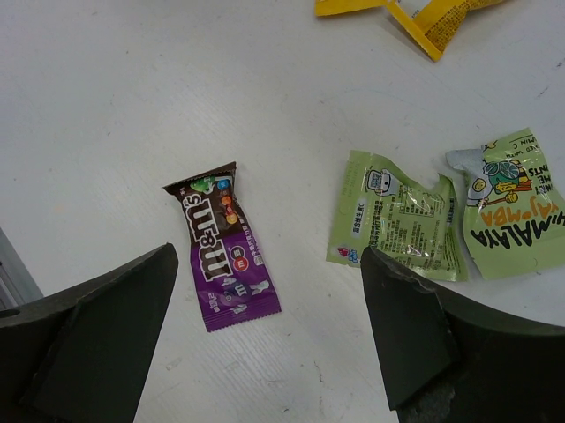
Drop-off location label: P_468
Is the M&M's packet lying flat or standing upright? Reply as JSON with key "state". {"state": "lying flat"}
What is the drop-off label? It is P_468.
Relative to the camera, is the purple packet located at 225,256 nearer than point 29,137? Yep.
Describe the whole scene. Several small snack packets are spread out on a pale surface, including a brown and purple one on the left, two green ones on the right and yellow packaging at the top edge. Two dark gripper fingers reach in from the bottom of the view.
the depth at the green packet located at 397,229? Use a full sentence. The camera is 263 millimeters from the green packet located at 397,229.
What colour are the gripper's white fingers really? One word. Black
